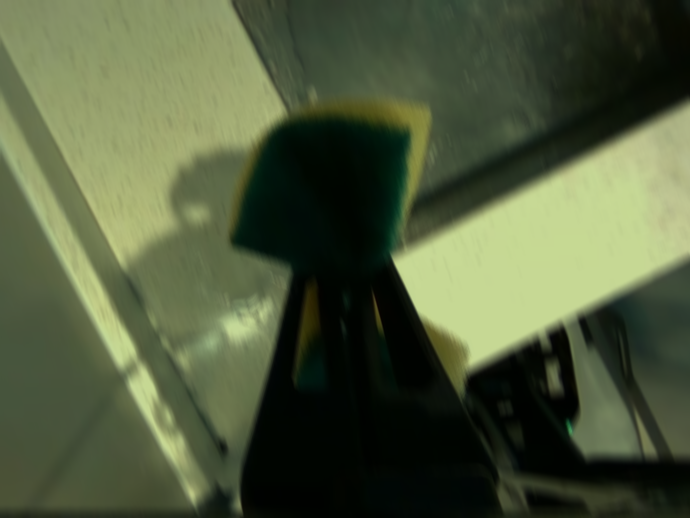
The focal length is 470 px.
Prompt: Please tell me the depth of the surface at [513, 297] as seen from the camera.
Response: 345 millimetres

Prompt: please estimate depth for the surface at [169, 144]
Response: 310 millimetres

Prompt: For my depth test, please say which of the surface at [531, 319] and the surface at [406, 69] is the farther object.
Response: the surface at [406, 69]

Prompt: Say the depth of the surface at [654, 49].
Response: 593 millimetres

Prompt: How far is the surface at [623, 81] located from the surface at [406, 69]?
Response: 257 millimetres

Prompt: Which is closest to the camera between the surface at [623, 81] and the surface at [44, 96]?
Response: the surface at [44, 96]

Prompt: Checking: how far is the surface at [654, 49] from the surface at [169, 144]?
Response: 590 millimetres

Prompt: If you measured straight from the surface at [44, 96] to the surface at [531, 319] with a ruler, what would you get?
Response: 374 millimetres

